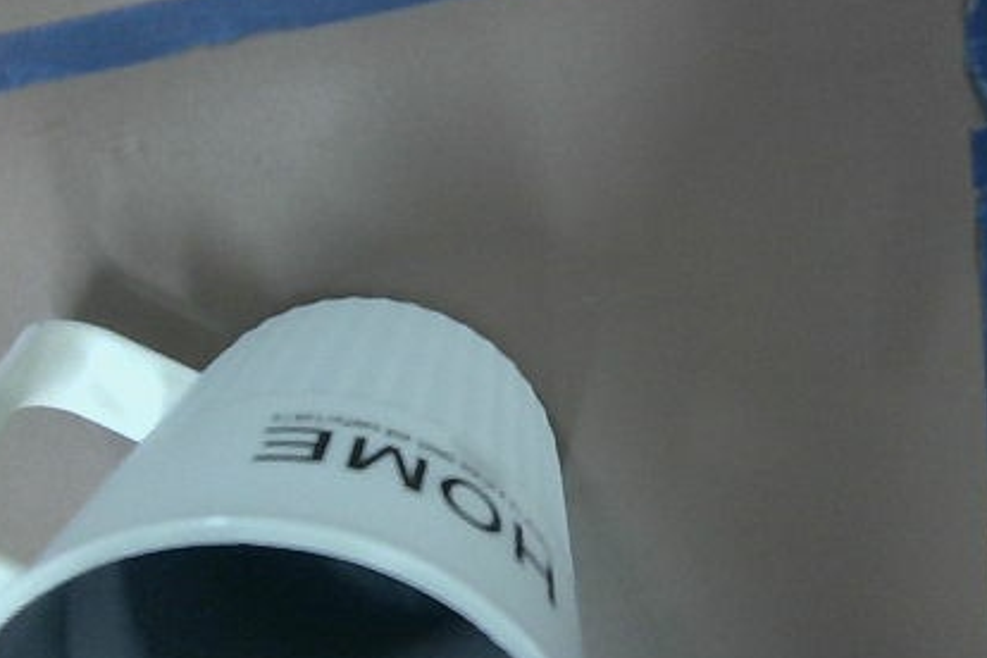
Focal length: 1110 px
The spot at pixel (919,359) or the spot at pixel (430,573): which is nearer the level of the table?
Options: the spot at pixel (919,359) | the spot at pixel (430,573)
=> the spot at pixel (919,359)
